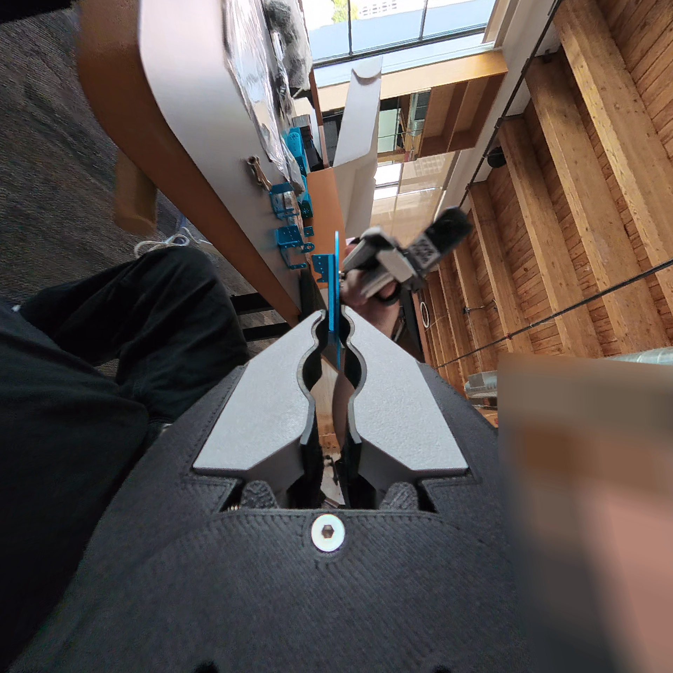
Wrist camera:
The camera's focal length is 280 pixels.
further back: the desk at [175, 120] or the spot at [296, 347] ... The desk at [175, 120]
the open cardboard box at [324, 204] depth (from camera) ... 0.64 m
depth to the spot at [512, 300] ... 4.54 m
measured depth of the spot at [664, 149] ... 2.27 m
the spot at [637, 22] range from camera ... 2.35 m
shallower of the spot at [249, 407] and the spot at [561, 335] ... The spot at [249, 407]
